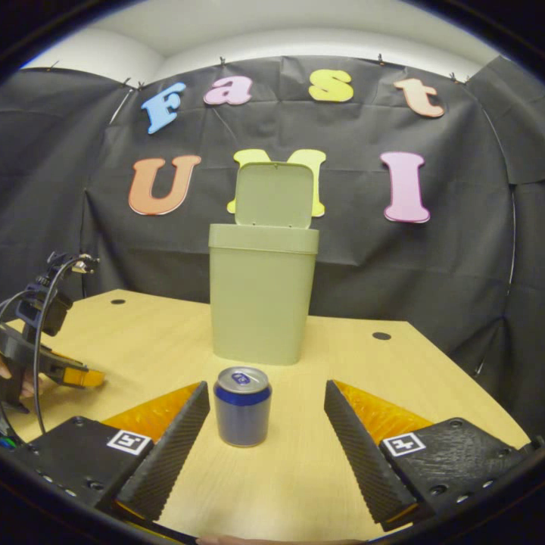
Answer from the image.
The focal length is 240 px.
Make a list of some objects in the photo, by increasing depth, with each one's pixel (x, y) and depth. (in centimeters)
blue soda can: [242, 394]; 21.4 cm
green trash can: [263, 264]; 40.8 cm
pink letter I: [406, 205]; 66.6 cm
orange letter U: [141, 200]; 81.7 cm

